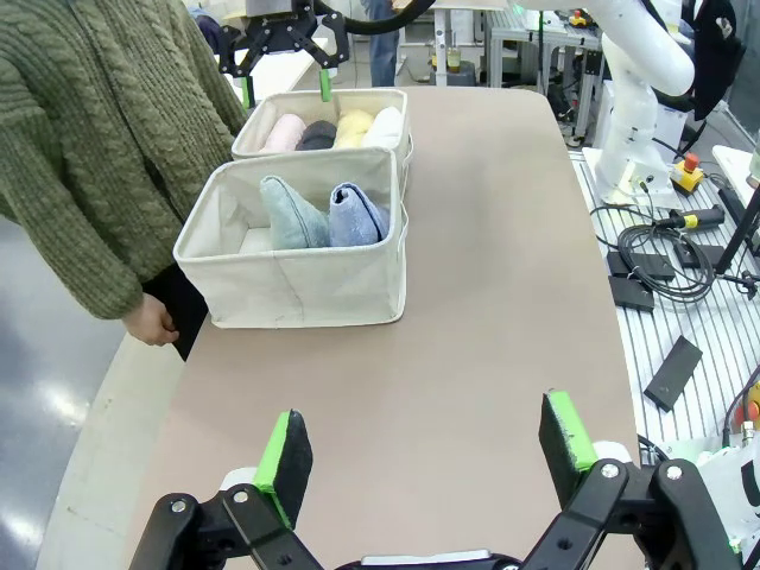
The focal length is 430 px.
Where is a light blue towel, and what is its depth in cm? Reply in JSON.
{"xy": [360, 222], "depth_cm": 49.0}
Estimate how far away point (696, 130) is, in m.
2.162
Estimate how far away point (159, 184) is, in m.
0.619
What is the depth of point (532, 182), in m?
0.749
